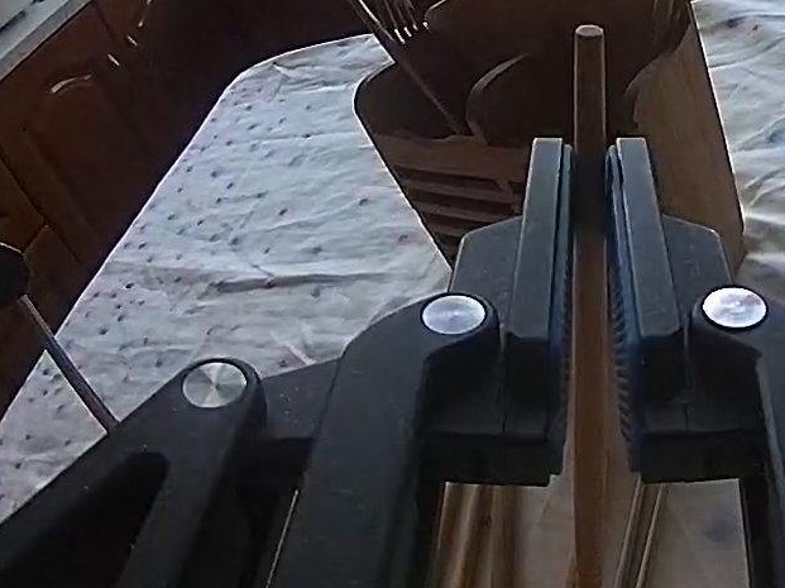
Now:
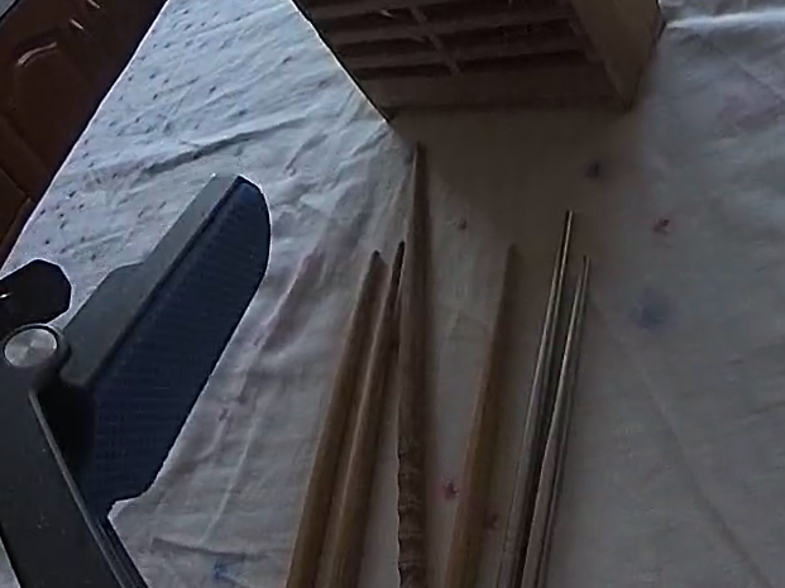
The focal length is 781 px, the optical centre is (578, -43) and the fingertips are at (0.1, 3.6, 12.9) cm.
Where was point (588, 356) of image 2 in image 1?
[664, 557]
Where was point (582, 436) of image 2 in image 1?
out of view
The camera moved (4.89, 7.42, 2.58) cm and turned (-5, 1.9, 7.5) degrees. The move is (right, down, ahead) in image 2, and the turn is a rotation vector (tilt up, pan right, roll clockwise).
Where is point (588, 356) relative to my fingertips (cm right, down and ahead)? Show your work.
In image 1: (664, 557)
Lens distortion: too large to triangulate
Estimated depth ≈ 22.3 cm
Right of the camera ≈ 0.3 cm
Down from the camera ≈ 12.5 cm
From the fingertips = (right, down, depth) - fingertips = (0.3, 12.5, 22.3) - (0.1, 3.6, 12.9) = (0.2, 8.9, 9.4) cm
Would closing now pinch that exact spot? no
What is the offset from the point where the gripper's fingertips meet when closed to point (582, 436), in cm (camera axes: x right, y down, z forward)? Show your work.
In image 1: out of view, so can't triangulate
Estimated depth ≈ 19.9 cm
Right of the camera ≈ 0.1 cm
Down from the camera ≈ 14.1 cm
From the fingertips = (right, down, depth) - fingertips = (0.1, 14.1, 19.9) - (0.1, 3.6, 12.9) = (0.0, 10.5, 7.0) cm
Would closing now pinch that exact spot? no
